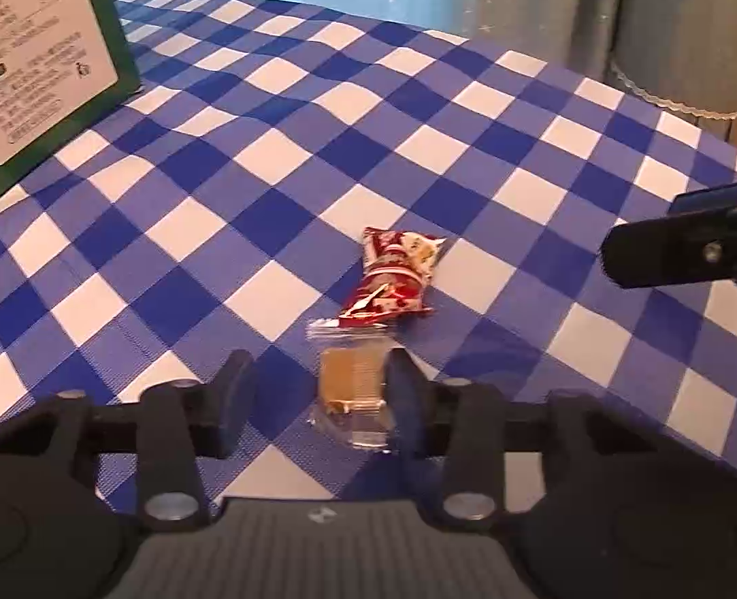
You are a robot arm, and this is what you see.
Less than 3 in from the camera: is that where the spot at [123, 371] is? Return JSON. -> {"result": false}
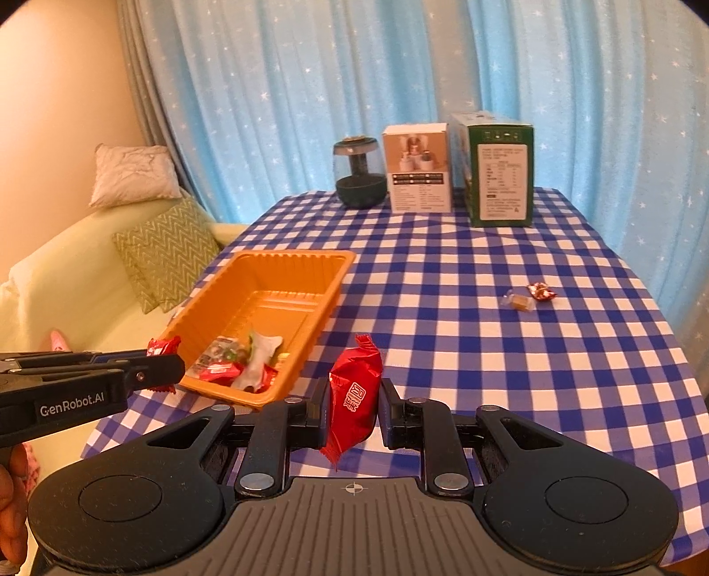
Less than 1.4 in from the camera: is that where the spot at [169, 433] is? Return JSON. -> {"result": false}
